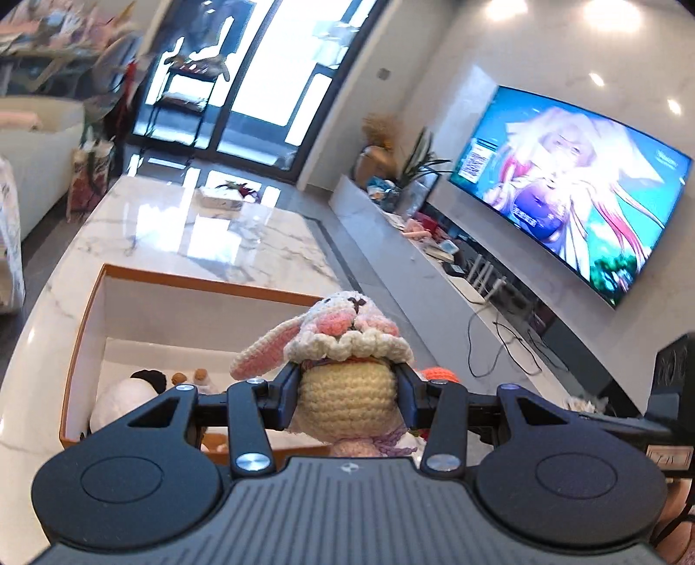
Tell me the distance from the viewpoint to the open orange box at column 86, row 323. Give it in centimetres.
22.3 cm
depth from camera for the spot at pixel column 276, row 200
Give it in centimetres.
230.3 cm
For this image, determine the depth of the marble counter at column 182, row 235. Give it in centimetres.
60.7 cm
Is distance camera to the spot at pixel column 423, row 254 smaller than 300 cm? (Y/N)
Y
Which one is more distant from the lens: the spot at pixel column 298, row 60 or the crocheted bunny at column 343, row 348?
the spot at pixel column 298, row 60
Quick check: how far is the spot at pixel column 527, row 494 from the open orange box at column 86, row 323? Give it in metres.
0.326 m
